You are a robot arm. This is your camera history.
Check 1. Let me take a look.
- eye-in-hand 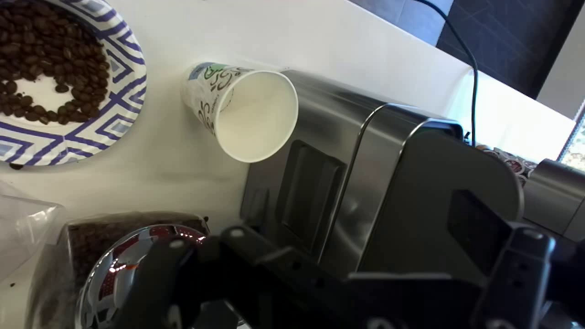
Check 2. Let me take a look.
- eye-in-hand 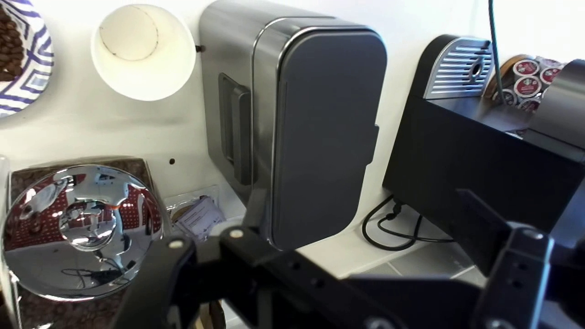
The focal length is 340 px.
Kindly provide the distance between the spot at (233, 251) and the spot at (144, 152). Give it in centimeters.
40.2 cm

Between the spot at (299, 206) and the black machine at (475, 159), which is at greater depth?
the black machine at (475, 159)

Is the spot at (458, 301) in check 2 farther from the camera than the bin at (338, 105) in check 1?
no

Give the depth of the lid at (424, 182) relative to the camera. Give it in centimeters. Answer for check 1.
26.7 cm

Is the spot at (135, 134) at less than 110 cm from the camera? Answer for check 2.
yes

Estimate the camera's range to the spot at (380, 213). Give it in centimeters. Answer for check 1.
30.8 cm

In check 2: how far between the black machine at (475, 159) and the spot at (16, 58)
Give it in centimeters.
65.9 cm

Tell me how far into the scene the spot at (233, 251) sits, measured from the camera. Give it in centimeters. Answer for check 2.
10.6 cm

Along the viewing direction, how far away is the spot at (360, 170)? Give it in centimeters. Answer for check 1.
32.0 cm

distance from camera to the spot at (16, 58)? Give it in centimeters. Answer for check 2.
33.9 cm

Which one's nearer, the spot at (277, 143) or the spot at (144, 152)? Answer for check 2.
the spot at (277, 143)

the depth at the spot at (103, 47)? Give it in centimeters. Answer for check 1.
29.2 cm

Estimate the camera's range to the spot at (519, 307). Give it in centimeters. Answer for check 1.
7.5 cm

